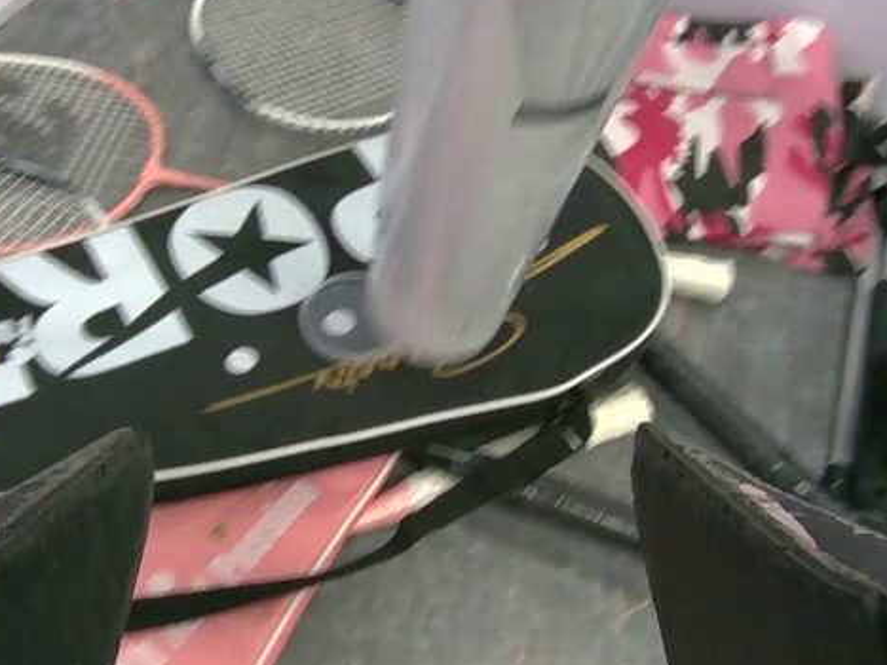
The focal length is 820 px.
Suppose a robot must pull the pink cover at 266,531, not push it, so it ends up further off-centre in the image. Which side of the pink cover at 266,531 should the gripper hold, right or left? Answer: Left
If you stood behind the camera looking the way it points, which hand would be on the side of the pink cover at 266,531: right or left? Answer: Left
